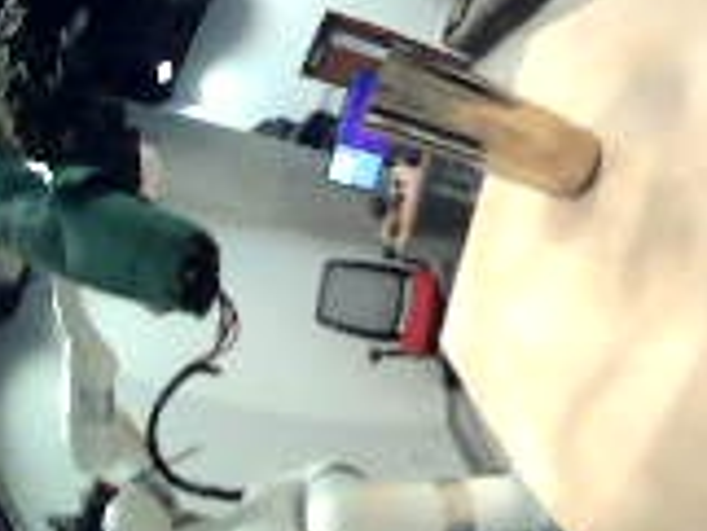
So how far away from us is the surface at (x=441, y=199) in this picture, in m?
2.63
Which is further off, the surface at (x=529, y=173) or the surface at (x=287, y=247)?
surface at (x=287, y=247)
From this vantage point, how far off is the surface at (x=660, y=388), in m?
0.18
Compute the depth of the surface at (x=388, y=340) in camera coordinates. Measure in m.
2.03
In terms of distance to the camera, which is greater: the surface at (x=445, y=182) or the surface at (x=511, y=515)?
surface at (x=445, y=182)
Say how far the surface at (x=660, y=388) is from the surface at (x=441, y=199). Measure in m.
2.58
